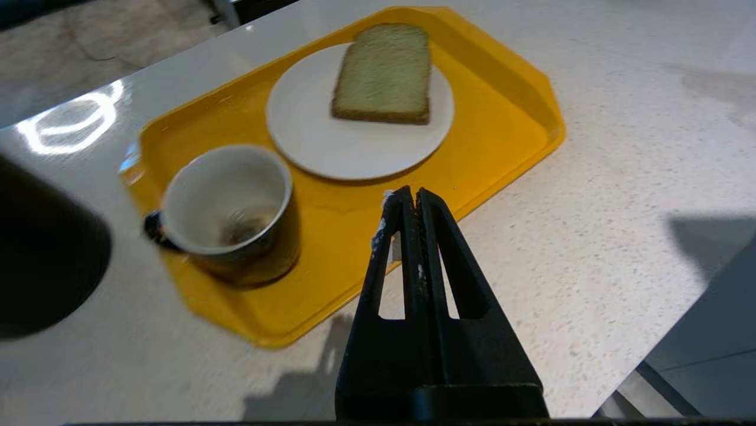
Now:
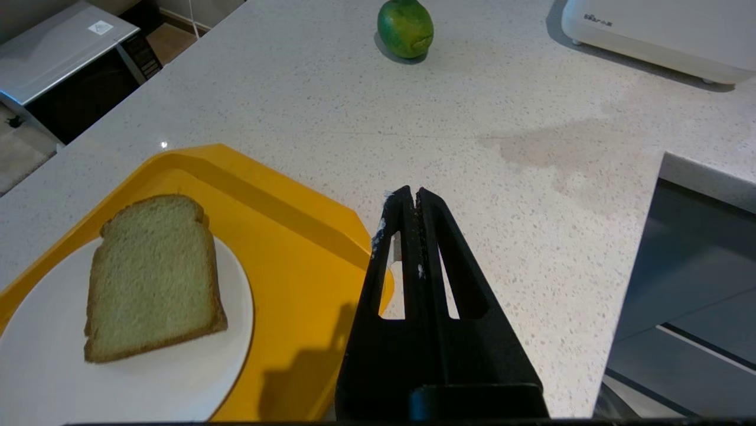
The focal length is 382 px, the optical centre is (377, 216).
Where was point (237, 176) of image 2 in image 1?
[459, 30]
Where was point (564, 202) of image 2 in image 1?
[735, 130]
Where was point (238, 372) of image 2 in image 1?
[431, 151]
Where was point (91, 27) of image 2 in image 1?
out of view
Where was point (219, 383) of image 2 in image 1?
[416, 153]
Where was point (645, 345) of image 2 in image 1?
[739, 373]
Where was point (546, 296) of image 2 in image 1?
[695, 187]
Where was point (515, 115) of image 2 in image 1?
[705, 57]
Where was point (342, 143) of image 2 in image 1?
[540, 38]
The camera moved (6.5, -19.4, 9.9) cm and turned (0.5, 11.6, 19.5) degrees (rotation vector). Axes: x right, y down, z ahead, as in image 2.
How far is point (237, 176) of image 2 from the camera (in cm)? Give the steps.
Same point in image 1: (459, 30)
Lens distortion: small
Without the rotation = (459, 30) rotated by (-0.5, -11.6, -19.5) degrees = (317, 32)
Parallax in y = 32 - 176 = -144 px
Pixels from centre = 32 - 216 = -184 px
Depth = (focal length * move down - pixels from centre * move ahead) / parallax = (382 * (-19.4) - (-184) * 9.9) / (-144) = (-7410.8 - (-1821.6)) / (-144) = -5589.2 / (-144) = 38.8 cm
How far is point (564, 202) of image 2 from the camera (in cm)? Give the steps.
Same point in image 1: (735, 130)
Lens distortion: too large to triangulate
Depth: about 39.6 cm
